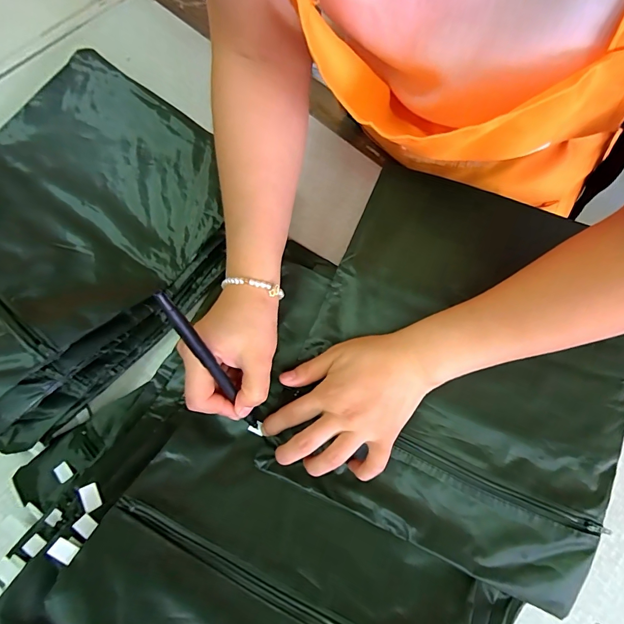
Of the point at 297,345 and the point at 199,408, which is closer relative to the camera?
the point at 199,408

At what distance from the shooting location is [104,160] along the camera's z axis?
1.362ft

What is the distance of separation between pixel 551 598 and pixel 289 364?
0.883 ft

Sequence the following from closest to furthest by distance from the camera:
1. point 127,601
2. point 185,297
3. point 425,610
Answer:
point 127,601 < point 425,610 < point 185,297

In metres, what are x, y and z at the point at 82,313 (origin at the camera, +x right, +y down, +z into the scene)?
(-0.199, 0.002, 0.344)

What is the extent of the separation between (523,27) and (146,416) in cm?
36.7

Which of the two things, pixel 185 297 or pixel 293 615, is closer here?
pixel 293 615

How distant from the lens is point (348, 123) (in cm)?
47.3

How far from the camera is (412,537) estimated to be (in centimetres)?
29.1

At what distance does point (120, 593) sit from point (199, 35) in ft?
1.995

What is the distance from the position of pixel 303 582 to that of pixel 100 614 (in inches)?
5.18

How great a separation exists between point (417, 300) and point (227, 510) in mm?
238

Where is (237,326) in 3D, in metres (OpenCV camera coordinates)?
(-0.057, 0.012, 0.298)

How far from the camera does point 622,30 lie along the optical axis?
0.519ft

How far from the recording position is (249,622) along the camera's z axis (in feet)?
0.837

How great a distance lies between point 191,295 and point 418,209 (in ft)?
0.771

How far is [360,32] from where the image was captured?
0.805ft

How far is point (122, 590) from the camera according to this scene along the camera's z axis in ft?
0.807

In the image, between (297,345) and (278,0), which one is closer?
(278,0)

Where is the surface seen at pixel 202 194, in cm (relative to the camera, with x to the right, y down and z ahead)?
(-10.9, -11.8, 39.6)

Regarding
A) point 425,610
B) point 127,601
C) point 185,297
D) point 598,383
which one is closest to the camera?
point 127,601

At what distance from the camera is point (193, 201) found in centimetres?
39.5

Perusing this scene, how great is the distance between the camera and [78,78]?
436mm
